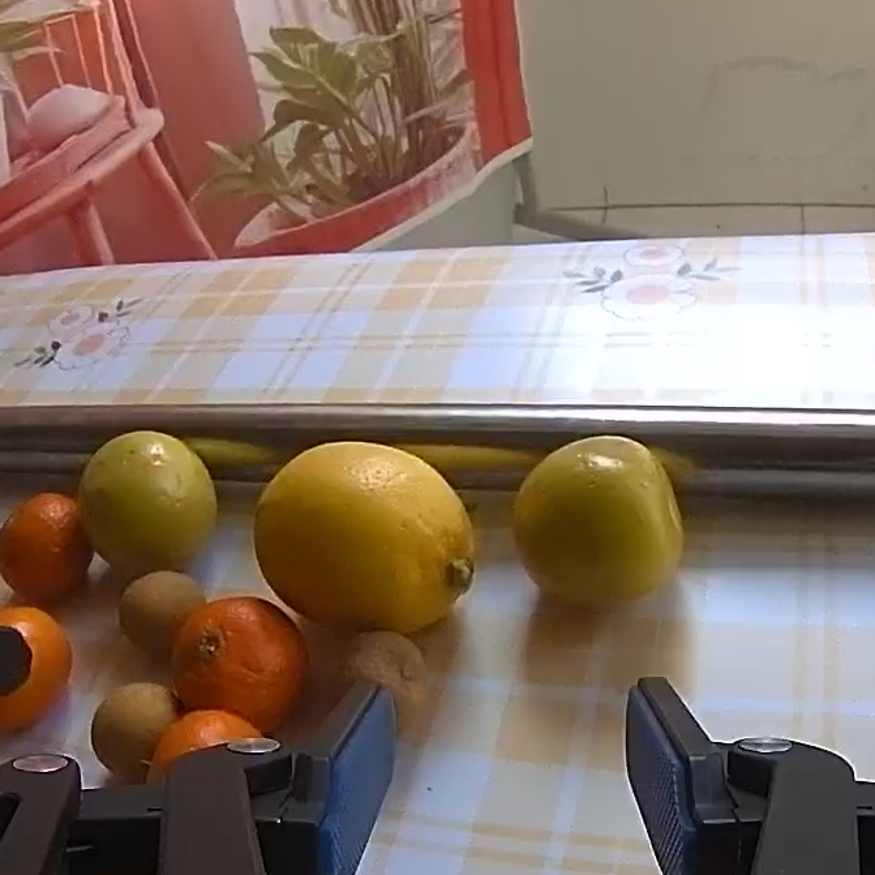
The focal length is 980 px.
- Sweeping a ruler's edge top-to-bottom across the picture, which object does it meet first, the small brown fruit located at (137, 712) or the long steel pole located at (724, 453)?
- the long steel pole
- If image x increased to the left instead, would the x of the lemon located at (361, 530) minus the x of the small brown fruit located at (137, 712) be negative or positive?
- negative
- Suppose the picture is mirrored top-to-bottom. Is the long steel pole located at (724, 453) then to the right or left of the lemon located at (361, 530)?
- right
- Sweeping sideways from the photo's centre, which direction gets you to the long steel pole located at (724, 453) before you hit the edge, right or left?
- right
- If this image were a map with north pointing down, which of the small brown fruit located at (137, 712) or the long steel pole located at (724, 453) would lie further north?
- the small brown fruit
